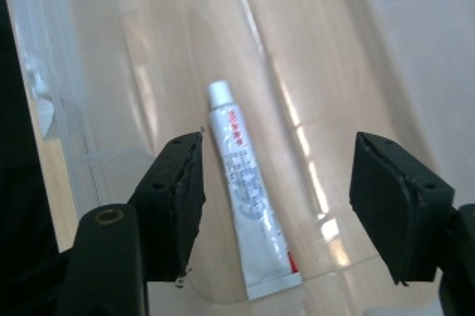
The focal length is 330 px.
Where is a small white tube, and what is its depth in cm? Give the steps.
Pixel: (249, 204)
Endpoints: (208, 89), (275, 290)
Size in pixels = sqrt((275 - 208)^2 + (290 - 89)^2) = 212 px
True size: about 13.7 cm
Depth = focal length * true size / size in pixels = 330 * 13.7 / 212 = 21.3 cm
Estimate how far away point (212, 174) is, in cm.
21.6
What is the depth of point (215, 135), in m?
0.209
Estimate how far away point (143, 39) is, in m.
0.235
